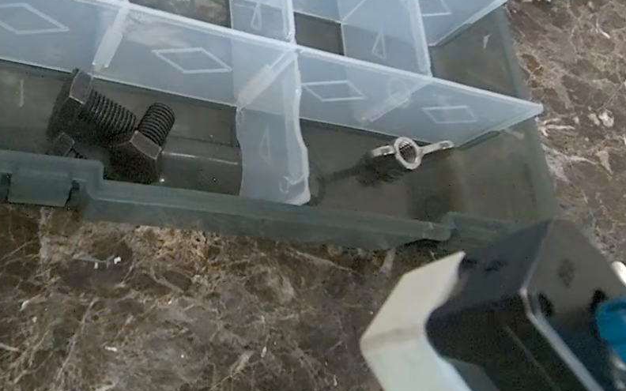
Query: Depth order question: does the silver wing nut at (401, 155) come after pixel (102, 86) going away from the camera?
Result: yes
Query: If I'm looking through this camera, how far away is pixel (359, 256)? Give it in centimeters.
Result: roughly 28.5 centimeters
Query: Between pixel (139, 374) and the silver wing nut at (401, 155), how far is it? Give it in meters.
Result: roughly 0.170 meters
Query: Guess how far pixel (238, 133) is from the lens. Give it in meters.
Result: roughly 0.259 meters
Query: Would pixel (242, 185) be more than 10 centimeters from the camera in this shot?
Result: yes
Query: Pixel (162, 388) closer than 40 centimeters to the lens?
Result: yes
